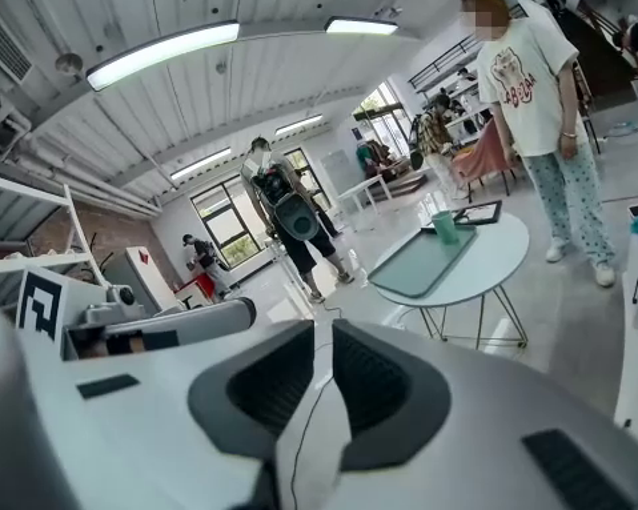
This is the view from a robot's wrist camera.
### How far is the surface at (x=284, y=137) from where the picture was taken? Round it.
Roughly 3.97 meters

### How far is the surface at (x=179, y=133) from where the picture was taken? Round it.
Roughly 2.32 meters

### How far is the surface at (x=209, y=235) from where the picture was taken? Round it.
Roughly 4.21 meters

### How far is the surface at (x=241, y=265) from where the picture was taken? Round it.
Roughly 4.50 meters

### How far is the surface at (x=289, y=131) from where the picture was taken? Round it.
Roughly 3.83 meters

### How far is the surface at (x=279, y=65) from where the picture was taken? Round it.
Roughly 1.95 meters

